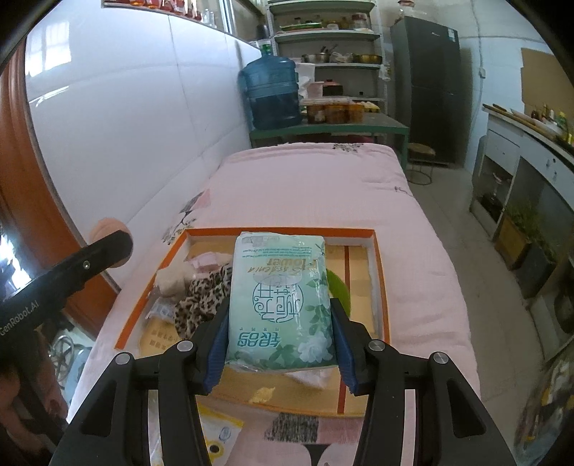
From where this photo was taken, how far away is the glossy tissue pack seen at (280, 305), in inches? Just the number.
3.9
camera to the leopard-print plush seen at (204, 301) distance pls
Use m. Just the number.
0.202
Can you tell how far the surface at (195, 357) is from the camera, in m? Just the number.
0.071
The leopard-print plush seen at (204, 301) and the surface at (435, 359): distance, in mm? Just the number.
195
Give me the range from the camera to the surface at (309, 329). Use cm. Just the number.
9.4
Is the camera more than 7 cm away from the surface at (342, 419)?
yes
